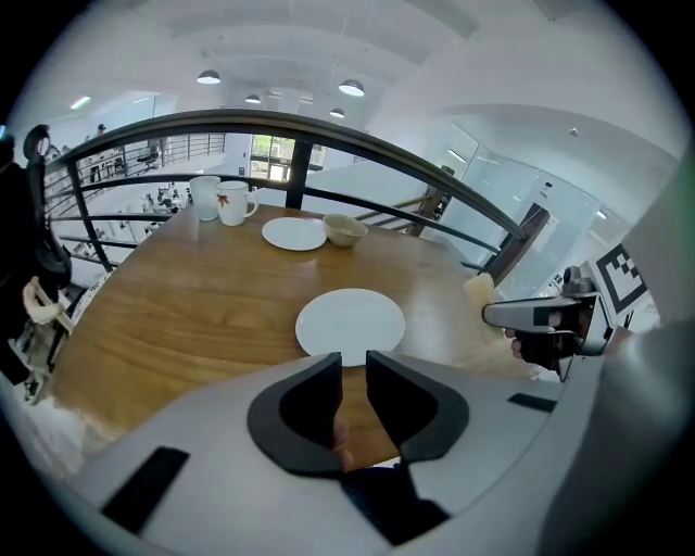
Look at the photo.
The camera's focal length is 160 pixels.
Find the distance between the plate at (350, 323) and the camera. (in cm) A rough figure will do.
It's 24 cm away.
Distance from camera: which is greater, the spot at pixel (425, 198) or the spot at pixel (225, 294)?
The spot at pixel (425, 198) is more distant.
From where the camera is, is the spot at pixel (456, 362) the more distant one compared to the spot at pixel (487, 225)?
No
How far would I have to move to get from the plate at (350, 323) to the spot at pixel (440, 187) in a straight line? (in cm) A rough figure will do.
About 68 cm apart.
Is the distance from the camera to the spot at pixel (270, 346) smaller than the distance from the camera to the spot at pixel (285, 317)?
Yes
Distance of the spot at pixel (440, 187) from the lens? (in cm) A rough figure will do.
Roughly 59 cm from the viewpoint.
